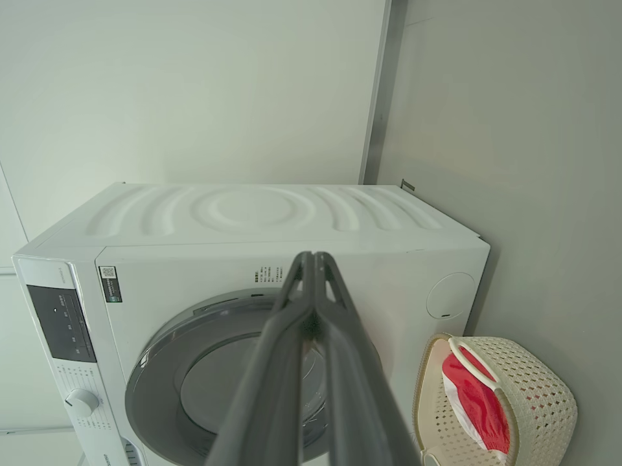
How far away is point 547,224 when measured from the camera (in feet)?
1.35

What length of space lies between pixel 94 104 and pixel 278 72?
42.7 centimetres

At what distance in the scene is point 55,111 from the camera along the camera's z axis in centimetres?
69.4

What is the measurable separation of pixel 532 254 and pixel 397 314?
20.3 centimetres

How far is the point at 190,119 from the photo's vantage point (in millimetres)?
749

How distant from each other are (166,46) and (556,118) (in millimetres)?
723

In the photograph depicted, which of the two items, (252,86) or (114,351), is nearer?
(114,351)

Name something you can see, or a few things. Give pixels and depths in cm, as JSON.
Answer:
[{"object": "machine", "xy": [251, 214], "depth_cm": 50.5}]

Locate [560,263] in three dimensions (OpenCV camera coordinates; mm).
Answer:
(307, 37, 396)

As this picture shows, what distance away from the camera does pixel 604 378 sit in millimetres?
347

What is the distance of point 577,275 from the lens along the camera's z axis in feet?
1.23

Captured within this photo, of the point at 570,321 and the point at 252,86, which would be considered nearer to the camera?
the point at 570,321

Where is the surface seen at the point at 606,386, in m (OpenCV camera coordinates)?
(0.324, 0.168, 0.345)

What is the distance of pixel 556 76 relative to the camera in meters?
0.39

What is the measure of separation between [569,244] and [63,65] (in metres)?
0.97

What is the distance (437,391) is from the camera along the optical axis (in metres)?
0.52

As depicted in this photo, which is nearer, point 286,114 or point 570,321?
point 570,321

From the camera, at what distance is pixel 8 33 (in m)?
0.62
